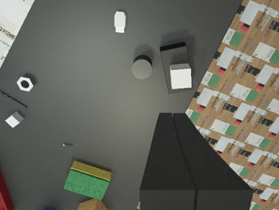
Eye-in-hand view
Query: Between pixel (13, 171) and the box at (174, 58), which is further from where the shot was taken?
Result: pixel (13, 171)
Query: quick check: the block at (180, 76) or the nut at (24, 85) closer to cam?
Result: the block
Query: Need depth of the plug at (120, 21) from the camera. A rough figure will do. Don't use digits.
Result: four hundred nineteen millimetres
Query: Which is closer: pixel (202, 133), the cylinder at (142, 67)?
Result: the cylinder at (142, 67)
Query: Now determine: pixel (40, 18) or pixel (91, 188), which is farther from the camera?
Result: pixel (91, 188)
